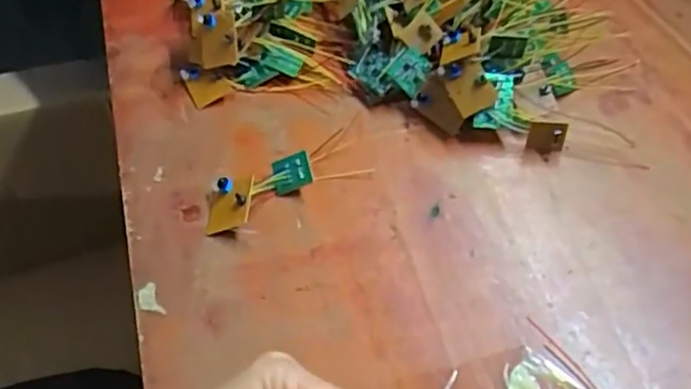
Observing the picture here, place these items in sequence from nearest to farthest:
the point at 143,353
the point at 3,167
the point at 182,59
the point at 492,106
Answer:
the point at 143,353
the point at 492,106
the point at 182,59
the point at 3,167

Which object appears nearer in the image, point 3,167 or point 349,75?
point 349,75

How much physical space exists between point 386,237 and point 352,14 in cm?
23.5

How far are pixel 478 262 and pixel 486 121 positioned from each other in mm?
127

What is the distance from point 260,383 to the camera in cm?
25.4

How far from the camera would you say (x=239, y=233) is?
1.391 ft

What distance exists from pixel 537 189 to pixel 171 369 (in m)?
0.278

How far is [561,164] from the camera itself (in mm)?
495

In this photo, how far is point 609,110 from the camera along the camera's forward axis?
0.540 metres

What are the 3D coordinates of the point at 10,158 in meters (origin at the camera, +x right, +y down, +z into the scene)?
(-0.386, -0.041, 0.767)

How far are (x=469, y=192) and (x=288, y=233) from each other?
133 millimetres

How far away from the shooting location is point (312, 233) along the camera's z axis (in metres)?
0.432

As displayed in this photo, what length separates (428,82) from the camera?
50.8 centimetres

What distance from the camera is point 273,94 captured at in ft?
1.763

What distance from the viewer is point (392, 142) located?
492mm

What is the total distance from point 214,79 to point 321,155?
0.123 m

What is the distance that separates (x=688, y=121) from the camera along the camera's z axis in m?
0.540

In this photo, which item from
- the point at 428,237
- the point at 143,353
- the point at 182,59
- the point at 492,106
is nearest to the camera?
the point at 143,353

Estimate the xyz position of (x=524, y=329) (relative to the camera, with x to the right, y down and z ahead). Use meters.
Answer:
(0.107, 0.081, 0.381)

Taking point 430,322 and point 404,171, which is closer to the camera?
point 430,322

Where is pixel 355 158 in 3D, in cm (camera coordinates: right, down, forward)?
(0.8, -2.6, 47.7)

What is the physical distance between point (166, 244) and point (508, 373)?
23.0 cm

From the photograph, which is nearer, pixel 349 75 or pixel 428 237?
pixel 428 237
